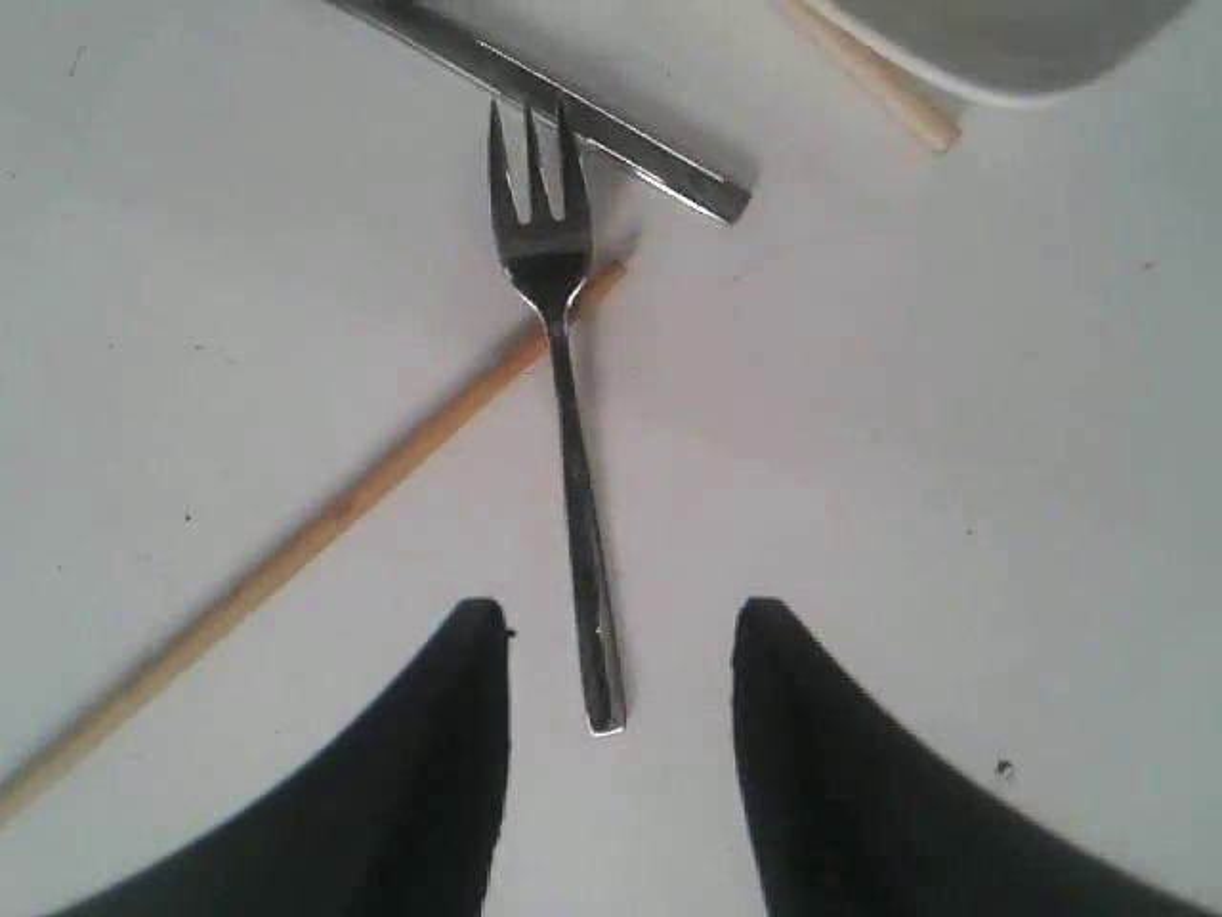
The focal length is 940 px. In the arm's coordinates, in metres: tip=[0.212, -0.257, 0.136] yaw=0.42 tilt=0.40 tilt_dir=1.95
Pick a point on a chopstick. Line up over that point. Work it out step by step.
Chopstick: pixel (409, 453)
Going straight down, the gripper lands at: (606, 562)
Gap right in the image ~ -0.048 m
Gap up in the image ~ 0.027 m
Image right, in the arm's axes = (cos(yaw), sin(yaw)) = (cos(0.42), sin(0.42)) = (0.913, 0.408)
Image up, in the arm's axes = (-sin(yaw), cos(yaw)) = (-0.408, 0.913)
Move = gap right * image right + gap up * image up = -0.048 * (0.913, 0.408) + 0.027 * (-0.408, 0.913) = (-0.055, 0.005) m
Target = tip + move = (0.212, -0.257) + (-0.055, 0.005) = (0.157, -0.252) m
Distance to move = sqrt((-0.055)**2 + 0.005**2) = 0.055 m
Lined up before the move (within 0.02 m)? 0.055 >= 0.02, so no
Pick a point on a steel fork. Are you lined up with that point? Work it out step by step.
Steel fork: pixel (545, 249)
Going straight down, the gripper lands at: (606, 562)
Gap right in the image ~ -0.014 m
Gap up in the image ~ 0.075 m
Image right, in the arm's axes = (cos(yaw), sin(yaw)) = (cos(0.42), sin(0.42)) = (0.913, 0.408)
Image up, in the arm's axes = (-sin(yaw), cos(yaw)) = (-0.408, 0.913)
Move = gap right * image right + gap up * image up = -0.014 * (0.913, 0.408) + 0.075 * (-0.408, 0.913) = (-0.043, 0.063) m
Target = tip + move = (0.212, -0.257) + (-0.043, 0.063) = (0.169, -0.194) m
Distance to move = sqrt((-0.043)**2 + 0.063**2) = 0.076 m
Lined up (within 0.02 m)? 0.076 >= 0.02, so no
